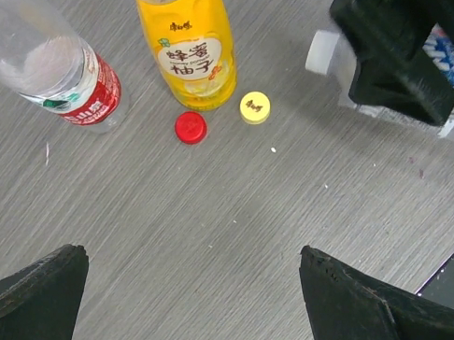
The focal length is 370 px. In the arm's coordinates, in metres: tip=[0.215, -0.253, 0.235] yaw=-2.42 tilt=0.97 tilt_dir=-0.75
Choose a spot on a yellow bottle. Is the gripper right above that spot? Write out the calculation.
Yellow bottle: at (184, 21)
Spot straight below the gripper: (226, 247)
Error right in the image ≈ -0.014 m
Error up in the image ≈ 0.138 m
Image right, in the arm's axes = (cos(yaw), sin(yaw)) = (cos(-2.42), sin(-2.42)) = (-0.751, -0.661)
Image up, in the arm's axes = (-sin(yaw), cos(yaw)) = (0.661, -0.751)
Move = error right × image right + error up × image up = -0.014 × (-0.751, -0.661) + 0.138 × (0.661, -0.751) = (0.102, -0.094) m
Goal = tip + move = (0.215, -0.253) + (0.102, -0.094) = (0.317, -0.347) m
Distance to move = √(0.102² + (-0.094)²) = 0.139 m
Lined up (within 0.02 m)? 0.139 ≥ 0.02, so no
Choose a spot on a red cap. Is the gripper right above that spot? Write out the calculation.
Red cap: at (191, 124)
Spot straight below the gripper: (226, 247)
Error right in the image ≈ -0.033 m
Error up in the image ≈ 0.120 m
Image right, in the arm's axes = (cos(yaw), sin(yaw)) = (cos(-2.42), sin(-2.42)) = (-0.751, -0.661)
Image up, in the arm's axes = (-sin(yaw), cos(yaw)) = (0.661, -0.751)
Move = error right × image right + error up × image up = -0.033 × (-0.751, -0.661) + 0.120 × (0.661, -0.751) = (0.104, -0.068) m
Goal = tip + move = (0.215, -0.253) + (0.104, -0.068) = (0.319, -0.321) m
Distance to move = √(0.104² + (-0.068)²) = 0.124 m
Lined up (within 0.02 m)? 0.124 ≥ 0.02, so no
